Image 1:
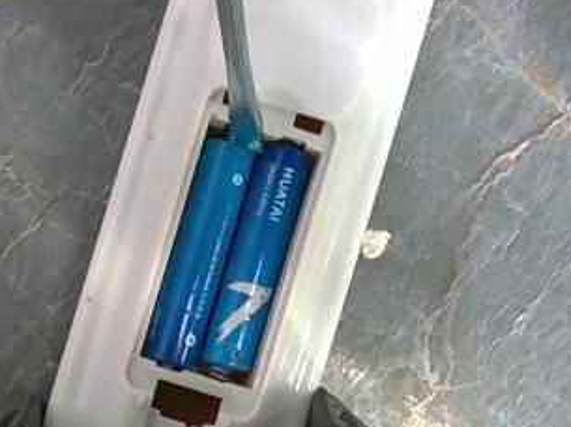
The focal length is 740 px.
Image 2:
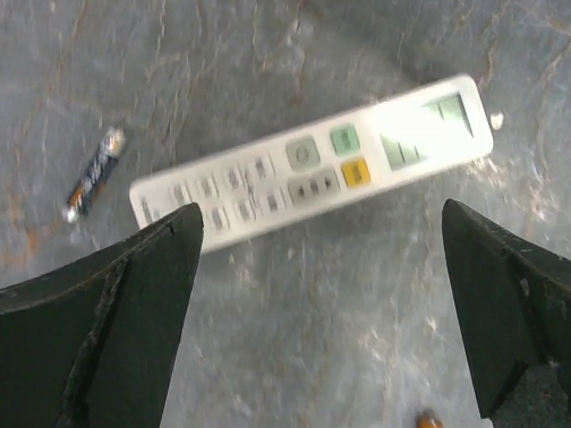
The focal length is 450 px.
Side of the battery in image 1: left.
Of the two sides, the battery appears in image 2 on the left.
